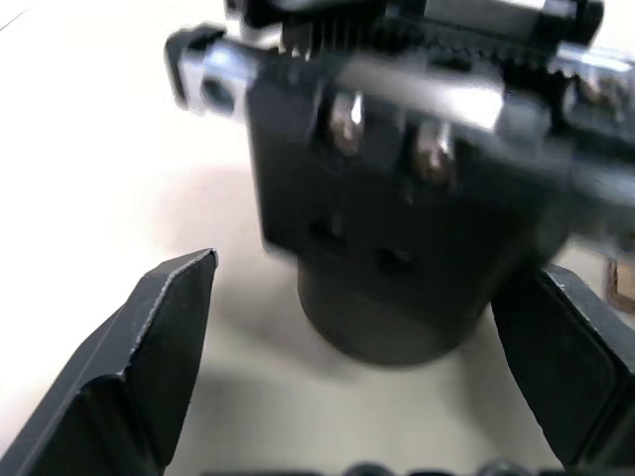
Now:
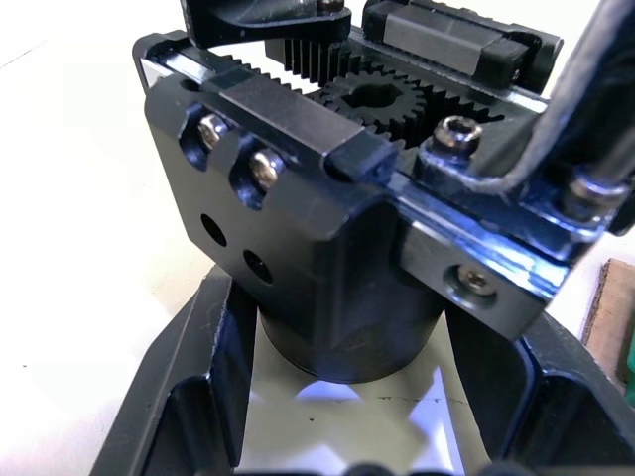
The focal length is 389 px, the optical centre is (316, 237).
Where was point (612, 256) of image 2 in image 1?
out of view
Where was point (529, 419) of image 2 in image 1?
on the gripper
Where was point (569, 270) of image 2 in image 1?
out of view
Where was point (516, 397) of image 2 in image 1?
on the gripper
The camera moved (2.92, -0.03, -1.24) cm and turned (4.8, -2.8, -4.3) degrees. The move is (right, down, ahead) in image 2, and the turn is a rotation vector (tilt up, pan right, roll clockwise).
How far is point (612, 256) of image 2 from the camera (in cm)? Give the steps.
Match in image 1: out of view, so can't triangulate
Depth ≈ 12.2 cm
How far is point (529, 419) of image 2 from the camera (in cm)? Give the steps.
Match in image 1: it moves with the camera, so can't triangulate
Depth ≈ 6.3 cm
